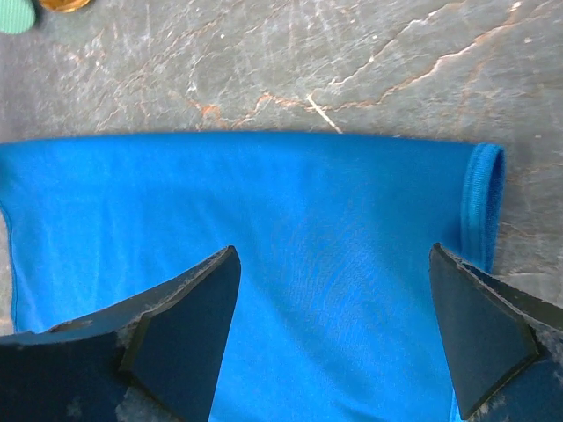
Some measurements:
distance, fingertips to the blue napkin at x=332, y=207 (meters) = 0.051
